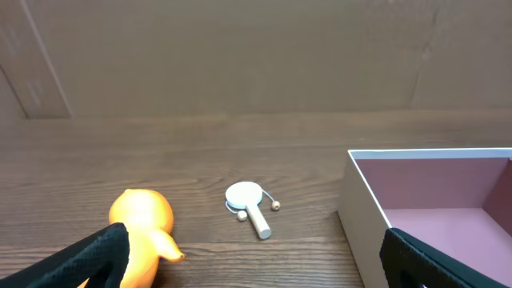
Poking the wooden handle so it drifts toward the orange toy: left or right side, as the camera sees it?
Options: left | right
right

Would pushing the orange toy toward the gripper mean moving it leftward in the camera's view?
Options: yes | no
no

